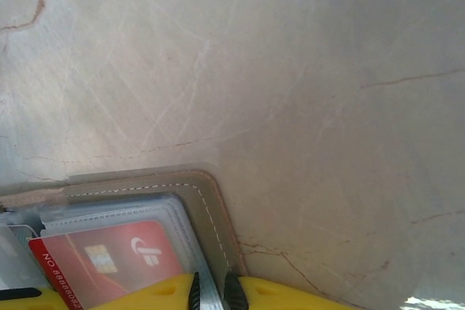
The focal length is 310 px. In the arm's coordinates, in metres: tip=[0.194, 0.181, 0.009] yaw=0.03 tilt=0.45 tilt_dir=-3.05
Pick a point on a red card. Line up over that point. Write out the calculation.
Red card: at (105, 254)
Where the gripper would land: (217, 289)
Gap right in the image ≈ -0.039 m
Gap up in the image ≈ 0.002 m
Image right, in the arm's axes = (cos(yaw), sin(yaw)) = (cos(0.03), sin(0.03)) = (1.000, 0.030)
Image up, in the arm's axes = (-sin(yaw), cos(yaw)) = (-0.030, 1.000)
Move = gap right × image right + gap up × image up = -0.039 × (1.000, 0.030) + 0.002 × (-0.030, 1.000) = (-0.039, 0.001) m
Target = tip + move = (0.194, 0.181) + (-0.039, 0.001) = (0.155, 0.182) m
Length of the move = √((-0.039)² + 0.001²) = 0.039 m
Lined up before the move (within 0.02 m)? 0.039 ≥ 0.02, so no
